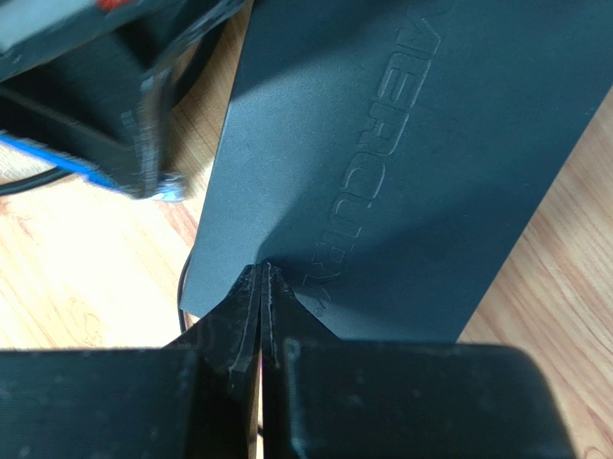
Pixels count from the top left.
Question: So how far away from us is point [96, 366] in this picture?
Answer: 3.2 cm

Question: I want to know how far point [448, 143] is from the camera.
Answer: 12.6 cm

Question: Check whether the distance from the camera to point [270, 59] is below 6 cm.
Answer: No

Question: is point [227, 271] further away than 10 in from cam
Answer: No

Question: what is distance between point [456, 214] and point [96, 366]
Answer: 11.9 cm

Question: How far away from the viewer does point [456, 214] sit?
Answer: 13.2 cm

